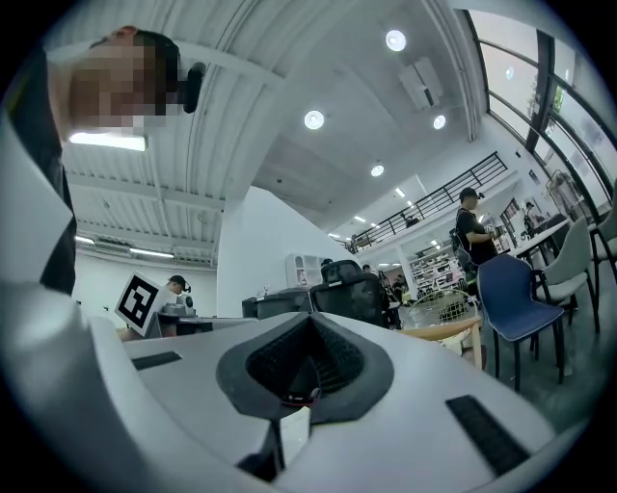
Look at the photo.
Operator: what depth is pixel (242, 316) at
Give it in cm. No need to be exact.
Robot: The camera is separated from pixel (242, 316) by 132 centimetres.
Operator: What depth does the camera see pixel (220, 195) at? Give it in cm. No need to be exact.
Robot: The estimated depth of pixel (220, 195) from the camera is 207 centimetres.
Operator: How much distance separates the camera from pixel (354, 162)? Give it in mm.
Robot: The camera sees pixel (354, 162) at a depth of 5177 millimetres.
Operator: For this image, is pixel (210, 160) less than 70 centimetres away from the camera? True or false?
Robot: False.
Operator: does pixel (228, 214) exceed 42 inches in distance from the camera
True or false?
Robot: True.
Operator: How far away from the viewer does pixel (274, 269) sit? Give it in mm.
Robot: Measured from the camera, pixel (274, 269) is 2729 millimetres away.
